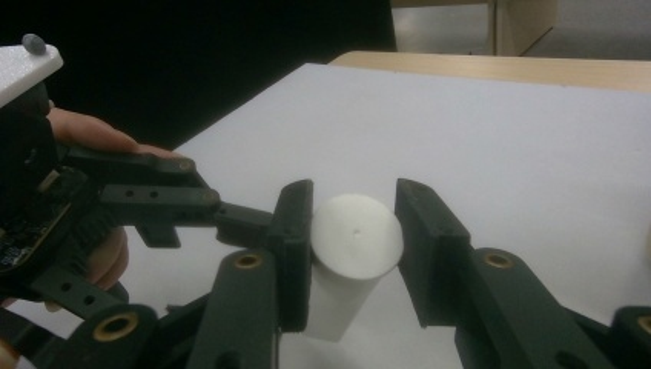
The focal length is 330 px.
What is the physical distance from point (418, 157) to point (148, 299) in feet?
0.845

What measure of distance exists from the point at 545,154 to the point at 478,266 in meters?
0.238

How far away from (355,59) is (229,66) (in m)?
0.652

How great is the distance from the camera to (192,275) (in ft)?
0.899

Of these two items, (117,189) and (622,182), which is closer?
(117,189)

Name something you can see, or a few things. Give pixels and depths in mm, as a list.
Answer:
- white tube [349, 257]: 83 mm

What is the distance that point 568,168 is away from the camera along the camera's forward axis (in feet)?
0.783

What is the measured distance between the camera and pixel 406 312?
196 mm

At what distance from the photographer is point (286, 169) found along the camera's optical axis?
1.149 ft

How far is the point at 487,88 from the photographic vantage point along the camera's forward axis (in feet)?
1.147

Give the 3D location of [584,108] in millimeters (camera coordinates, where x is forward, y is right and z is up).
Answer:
(281, 220, 65)

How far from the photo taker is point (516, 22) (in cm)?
152.1

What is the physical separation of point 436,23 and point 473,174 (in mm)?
2428

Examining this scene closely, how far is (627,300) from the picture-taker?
0.547 feet

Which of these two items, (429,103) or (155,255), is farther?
(429,103)

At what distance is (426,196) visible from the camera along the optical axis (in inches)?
3.60

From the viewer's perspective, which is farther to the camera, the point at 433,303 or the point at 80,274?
the point at 80,274

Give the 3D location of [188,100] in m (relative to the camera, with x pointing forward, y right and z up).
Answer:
(1.021, -0.421, 0.257)
